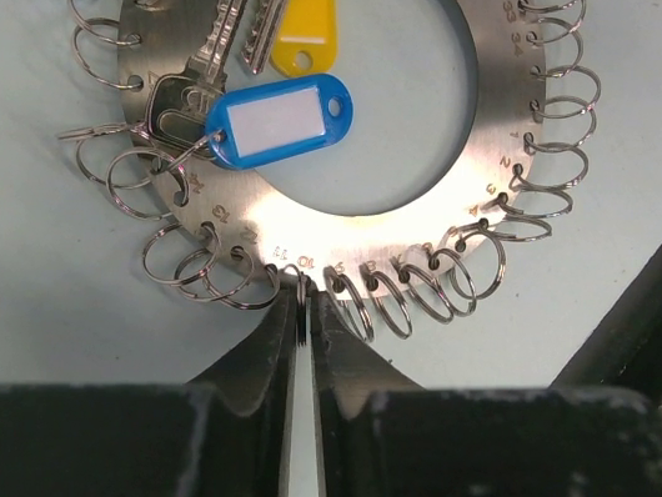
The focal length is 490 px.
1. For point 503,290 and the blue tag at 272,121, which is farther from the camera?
point 503,290
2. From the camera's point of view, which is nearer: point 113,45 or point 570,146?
point 113,45
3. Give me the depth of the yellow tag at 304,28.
around 15.2 cm
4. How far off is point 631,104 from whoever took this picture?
around 19.2 cm
